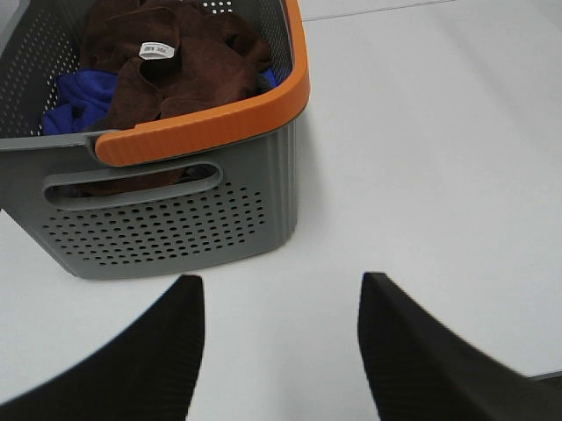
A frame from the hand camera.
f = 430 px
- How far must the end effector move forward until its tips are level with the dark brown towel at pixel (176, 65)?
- 38.1 cm or so.
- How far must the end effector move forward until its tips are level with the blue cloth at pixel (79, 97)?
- 36.4 cm or so.
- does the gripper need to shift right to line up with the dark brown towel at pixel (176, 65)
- No.
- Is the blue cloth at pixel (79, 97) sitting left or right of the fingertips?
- left
